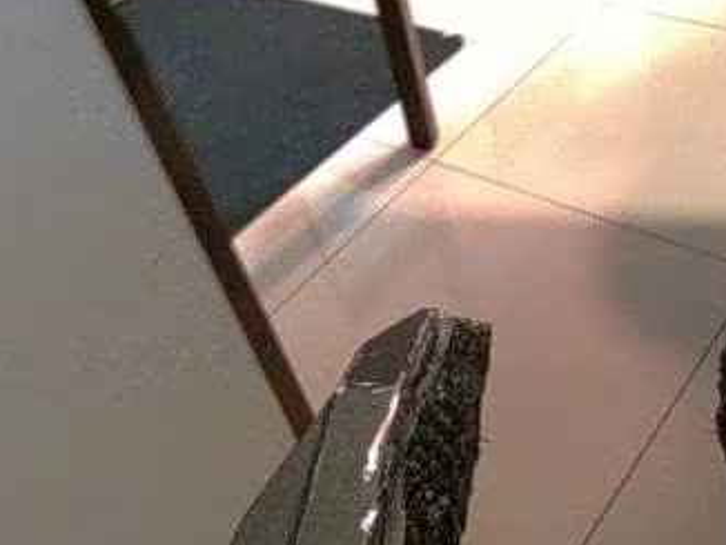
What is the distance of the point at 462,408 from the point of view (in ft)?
0.313

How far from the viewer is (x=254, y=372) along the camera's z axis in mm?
844

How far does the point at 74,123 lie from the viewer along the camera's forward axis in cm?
64.4

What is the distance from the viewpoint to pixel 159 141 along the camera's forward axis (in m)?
0.760

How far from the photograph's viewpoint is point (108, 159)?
2.203ft

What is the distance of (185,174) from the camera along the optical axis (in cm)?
78.7

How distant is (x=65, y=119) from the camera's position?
2.092 ft
